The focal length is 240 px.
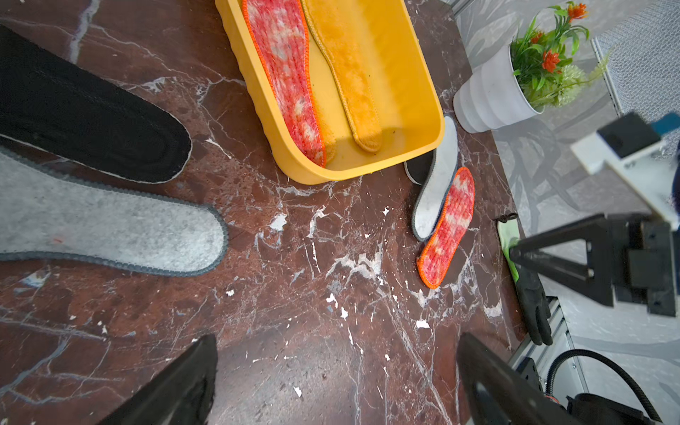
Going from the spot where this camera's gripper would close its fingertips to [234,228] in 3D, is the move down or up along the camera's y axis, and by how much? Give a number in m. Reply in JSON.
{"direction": "up", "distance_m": 0.034}

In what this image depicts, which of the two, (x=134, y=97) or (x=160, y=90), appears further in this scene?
(x=160, y=90)

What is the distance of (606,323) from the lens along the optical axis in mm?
522

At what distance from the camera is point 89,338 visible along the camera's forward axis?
16.8 cm

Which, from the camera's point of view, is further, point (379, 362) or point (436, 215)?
point (436, 215)

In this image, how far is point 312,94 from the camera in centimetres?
28.3

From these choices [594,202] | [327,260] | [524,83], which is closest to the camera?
[327,260]

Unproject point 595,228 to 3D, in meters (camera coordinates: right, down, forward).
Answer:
(0.213, 0.014, 0.197)

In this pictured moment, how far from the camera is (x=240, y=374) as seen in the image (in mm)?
211

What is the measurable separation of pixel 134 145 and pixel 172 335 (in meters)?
0.148

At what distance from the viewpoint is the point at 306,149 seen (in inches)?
10.47

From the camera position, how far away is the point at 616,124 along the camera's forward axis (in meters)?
0.202

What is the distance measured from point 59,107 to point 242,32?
0.145 m

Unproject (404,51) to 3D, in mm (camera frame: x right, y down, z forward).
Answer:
(95, -212, 339)

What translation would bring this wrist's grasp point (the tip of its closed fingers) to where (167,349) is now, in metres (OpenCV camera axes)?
(-0.136, 0.052, 0.094)

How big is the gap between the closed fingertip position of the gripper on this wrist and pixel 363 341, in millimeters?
211

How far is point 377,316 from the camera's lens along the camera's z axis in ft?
0.982

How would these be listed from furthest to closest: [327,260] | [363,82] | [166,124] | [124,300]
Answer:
1. [363,82]
2. [327,260]
3. [166,124]
4. [124,300]

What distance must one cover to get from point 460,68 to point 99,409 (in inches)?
28.80

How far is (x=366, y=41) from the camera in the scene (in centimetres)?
36.7

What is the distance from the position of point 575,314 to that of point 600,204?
0.254m

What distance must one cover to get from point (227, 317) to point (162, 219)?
0.317 ft

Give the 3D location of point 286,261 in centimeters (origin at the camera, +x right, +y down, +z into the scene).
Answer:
(-5.5, 5.0, 25.2)

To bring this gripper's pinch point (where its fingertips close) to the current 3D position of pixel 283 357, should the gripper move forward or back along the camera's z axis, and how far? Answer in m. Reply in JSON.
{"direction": "forward", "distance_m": 0.137}

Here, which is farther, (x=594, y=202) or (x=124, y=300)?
(x=594, y=202)

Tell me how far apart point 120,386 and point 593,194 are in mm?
777

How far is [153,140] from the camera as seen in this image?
20.2 centimetres
